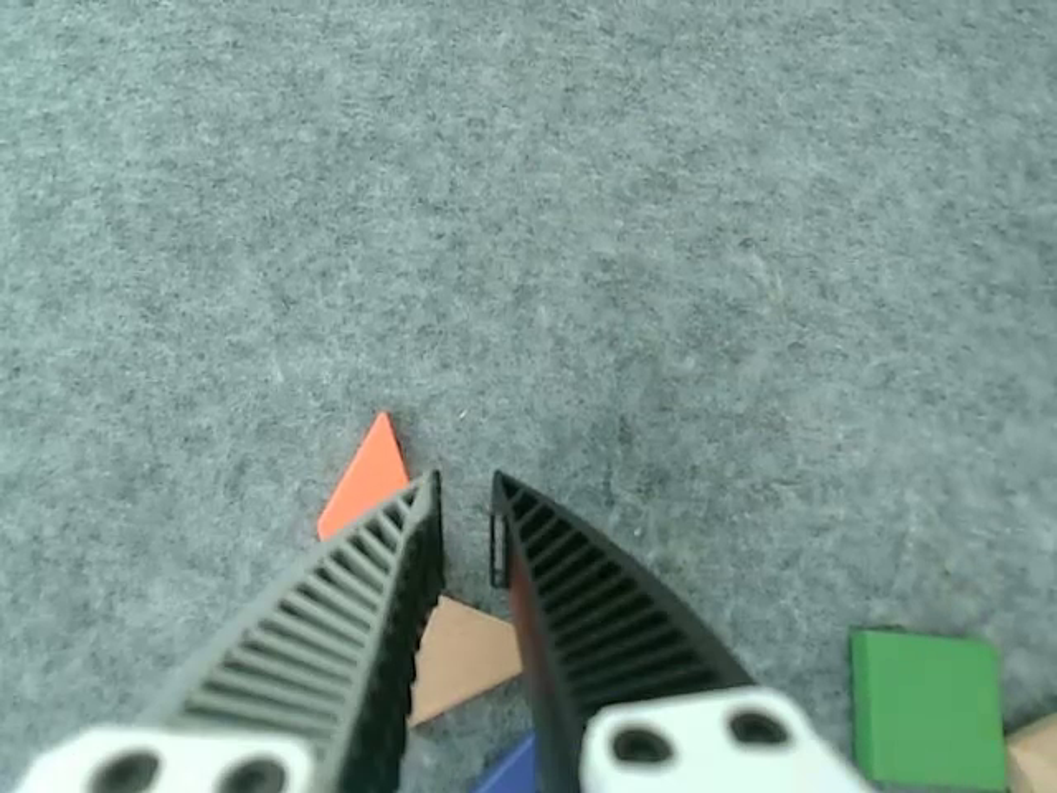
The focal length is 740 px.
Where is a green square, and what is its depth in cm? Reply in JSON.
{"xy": [925, 709], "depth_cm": 18.8}
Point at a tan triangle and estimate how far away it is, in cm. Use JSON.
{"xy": [466, 653], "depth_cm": 17.6}
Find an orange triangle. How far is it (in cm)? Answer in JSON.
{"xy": [367, 479], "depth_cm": 18.8}
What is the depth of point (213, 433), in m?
0.198
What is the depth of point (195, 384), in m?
0.203
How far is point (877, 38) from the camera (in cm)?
29.1
